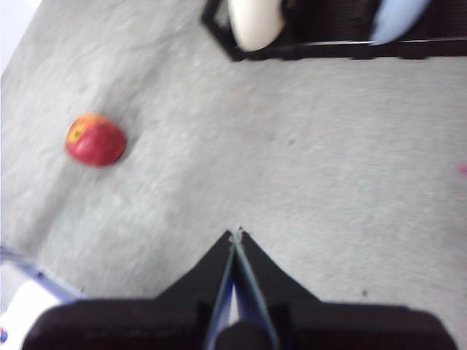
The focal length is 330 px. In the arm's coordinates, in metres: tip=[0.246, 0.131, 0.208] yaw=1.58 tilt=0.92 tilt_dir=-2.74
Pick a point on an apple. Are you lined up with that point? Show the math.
Apple: pixel (96, 142)
Where the gripper would land, going straight down: (337, 292)
Gap right in the picture ≈ -0.278 m
Gap up in the picture ≈ 0.195 m
Picture right, in the arm's axes = (cos(yaw), sin(yaw)) = (cos(1.58), sin(1.58)) = (-0.009, 1.000)
Picture up, in the arm's axes = (-sin(yaw), cos(yaw)) = (-1.000, -0.009)
Move = gap right · picture right + gap up · picture up = -0.278 · (-0.009, 1.000) + 0.195 · (-1.000, -0.009) = (-0.192, -0.280) m
Goal = tip + move = (0.246, 0.131) + (-0.192, -0.280) = (0.054, -0.149) m
Length of the move = √((-0.192)² + (-0.280)²) = 0.340 m
Lined up (within 0.02 m)? 0.340 ≥ 0.02, so no
